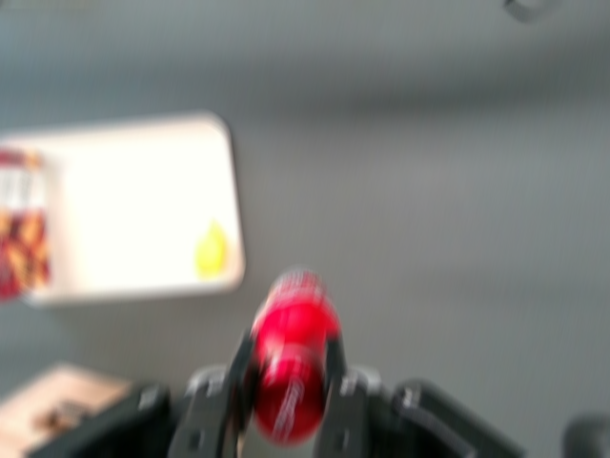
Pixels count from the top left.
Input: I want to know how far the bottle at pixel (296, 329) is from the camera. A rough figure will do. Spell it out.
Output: sixteen centimetres
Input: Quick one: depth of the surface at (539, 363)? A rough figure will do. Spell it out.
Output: sixty-two centimetres
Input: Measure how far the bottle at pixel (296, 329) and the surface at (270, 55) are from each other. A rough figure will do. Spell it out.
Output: fifty-one centimetres
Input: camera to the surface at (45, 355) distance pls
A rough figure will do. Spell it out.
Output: sixty-three centimetres
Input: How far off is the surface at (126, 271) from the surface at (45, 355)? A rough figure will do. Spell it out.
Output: twenty-one centimetres
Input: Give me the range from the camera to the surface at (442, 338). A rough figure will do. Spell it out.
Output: sixty-one centimetres
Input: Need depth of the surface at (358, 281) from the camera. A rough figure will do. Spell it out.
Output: sixty centimetres
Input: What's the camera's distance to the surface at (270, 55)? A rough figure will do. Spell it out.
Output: fifty-six centimetres
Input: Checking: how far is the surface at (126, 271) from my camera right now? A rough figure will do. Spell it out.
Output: sixty-one centimetres
